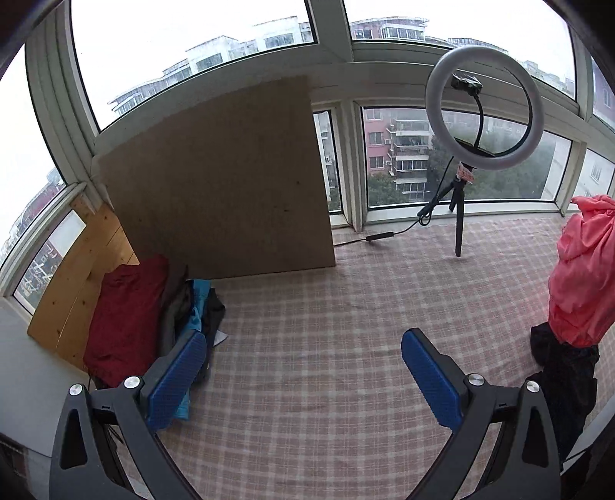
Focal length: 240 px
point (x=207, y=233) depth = 50.8cm.
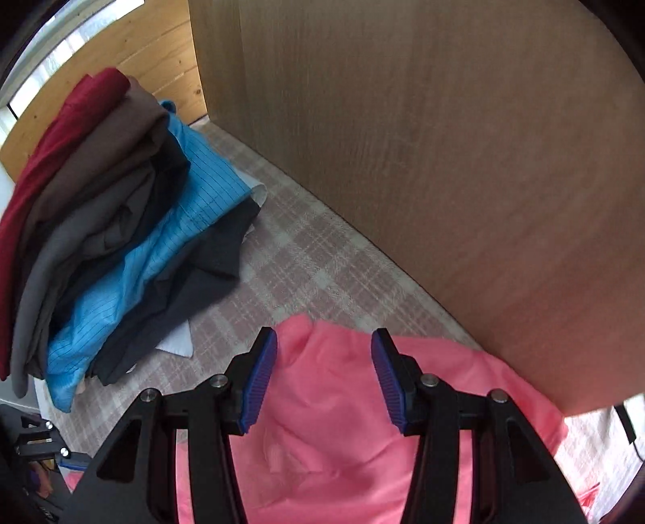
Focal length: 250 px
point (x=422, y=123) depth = 10.4cm.
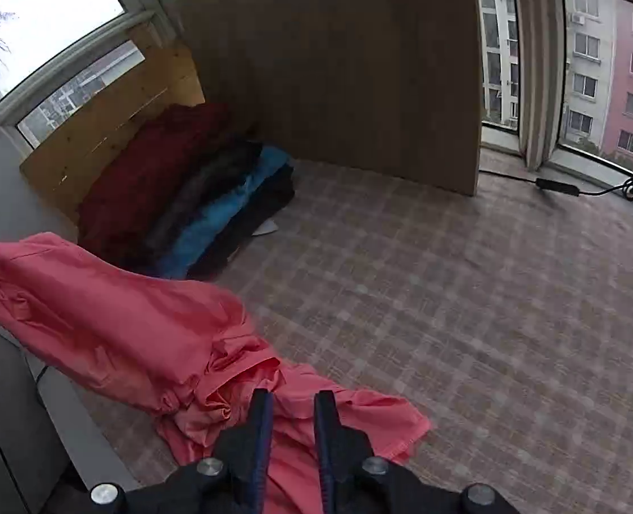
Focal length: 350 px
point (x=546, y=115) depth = 39.3cm.
